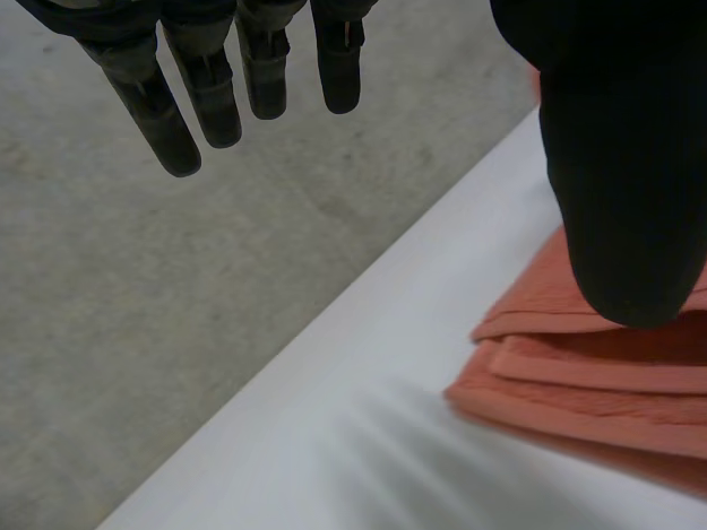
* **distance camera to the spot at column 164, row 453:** 612 millimetres
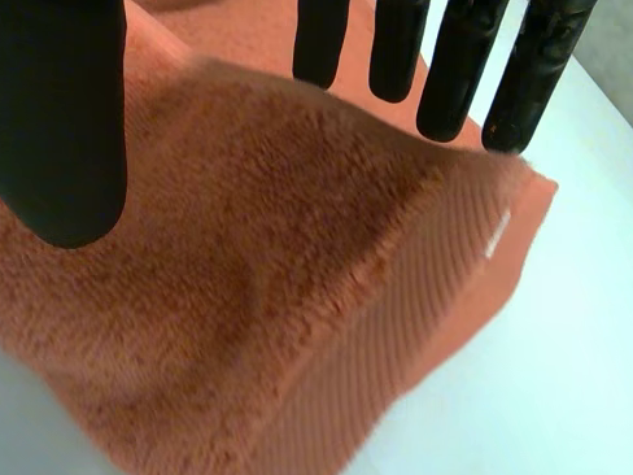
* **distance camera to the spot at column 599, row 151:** 451 millimetres
